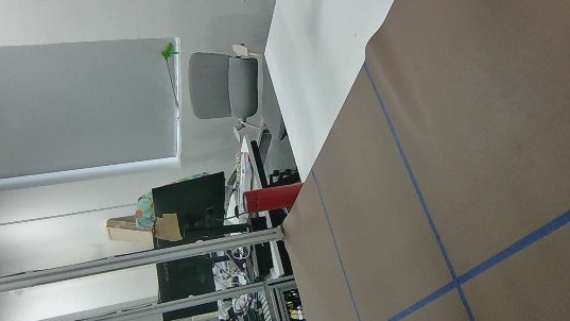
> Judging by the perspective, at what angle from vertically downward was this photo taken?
~74°
